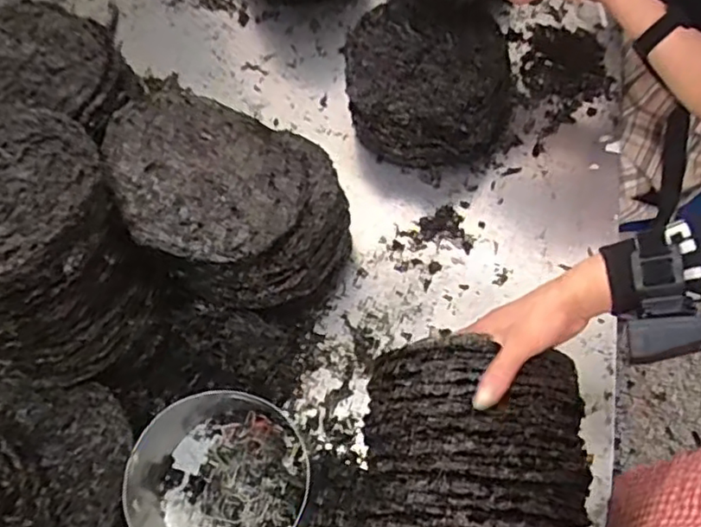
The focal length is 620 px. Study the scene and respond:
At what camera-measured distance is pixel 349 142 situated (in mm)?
885

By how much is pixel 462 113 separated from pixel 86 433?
1.820 ft

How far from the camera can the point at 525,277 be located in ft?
2.489

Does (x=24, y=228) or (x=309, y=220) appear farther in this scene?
(x=309, y=220)

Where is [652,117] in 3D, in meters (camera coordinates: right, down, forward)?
(0.448, -0.213, 0.901)

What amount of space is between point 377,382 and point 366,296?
21.2cm

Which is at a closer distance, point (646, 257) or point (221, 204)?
point (646, 257)

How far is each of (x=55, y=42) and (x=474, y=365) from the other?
0.605 metres

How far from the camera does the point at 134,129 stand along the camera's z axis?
650mm

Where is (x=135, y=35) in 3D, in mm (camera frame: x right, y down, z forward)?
(-324, -344, 1011)

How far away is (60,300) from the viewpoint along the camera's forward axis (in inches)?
23.85

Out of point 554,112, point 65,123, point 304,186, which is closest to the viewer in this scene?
point 65,123

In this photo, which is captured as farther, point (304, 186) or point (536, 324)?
point (304, 186)

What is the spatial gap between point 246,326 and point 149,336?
0.111m

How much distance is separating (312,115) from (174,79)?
0.217 m

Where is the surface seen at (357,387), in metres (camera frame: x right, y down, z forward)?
(0.011, 0.148, 0.716)

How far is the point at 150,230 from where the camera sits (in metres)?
0.632

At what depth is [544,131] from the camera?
859 mm

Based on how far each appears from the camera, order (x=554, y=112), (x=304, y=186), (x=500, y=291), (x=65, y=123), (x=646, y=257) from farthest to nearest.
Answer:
(x=554, y=112), (x=500, y=291), (x=304, y=186), (x=65, y=123), (x=646, y=257)

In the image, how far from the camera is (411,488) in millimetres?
474

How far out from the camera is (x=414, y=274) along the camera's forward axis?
781 millimetres

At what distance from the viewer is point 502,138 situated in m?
0.856

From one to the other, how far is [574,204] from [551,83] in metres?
0.197
